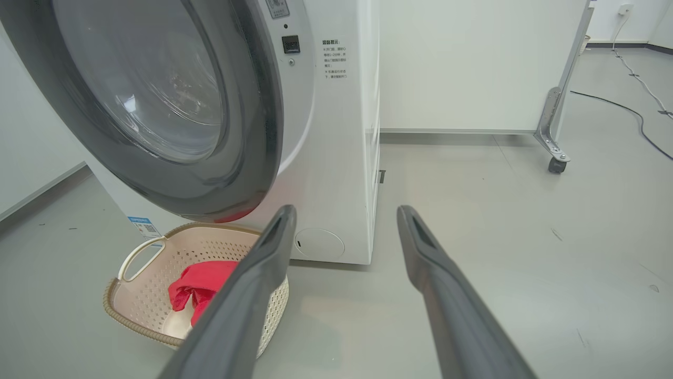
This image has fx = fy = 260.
From the lens, the spot at pixel x=393, y=141 is about 104.3 cm away.
The direct distance between the caster at x=554, y=163 and the spot at pixel x=124, y=217 works out to 135.0 cm.
As the crow flies, the spot at pixel x=304, y=115 to the spot at pixel x=259, y=76 is 14.1 cm.
